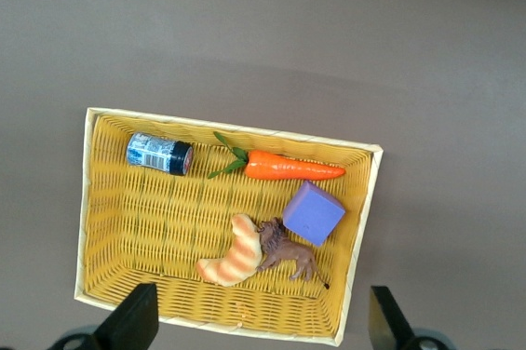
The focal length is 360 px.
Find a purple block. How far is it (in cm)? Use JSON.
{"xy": [314, 213], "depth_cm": 48.2}
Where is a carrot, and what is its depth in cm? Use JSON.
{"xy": [293, 166], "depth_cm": 50.8}
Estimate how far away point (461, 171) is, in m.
0.536
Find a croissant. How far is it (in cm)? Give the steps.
Position in the image: (232, 252)
Opposite edges: (214, 282), (255, 230)
Apparent span = √((255 - 214)² + (282 - 230)²) = 66 px
Real span ≈ 10.1 cm
Distance = focal length · real span / apparent span = 360 · 10.1 / 66 = 55.1 cm
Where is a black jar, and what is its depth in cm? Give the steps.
Position in the image: (159, 152)
Opposite edges: (127, 146), (191, 161)
Apparent span = √((191 - 127)² + (161 - 146)²) = 66 px
Real span ≈ 8.6 cm
Distance = focal length · real span / apparent span = 360 · 8.6 / 66 = 46.9 cm
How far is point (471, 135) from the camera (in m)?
0.528
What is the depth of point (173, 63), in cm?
51.9
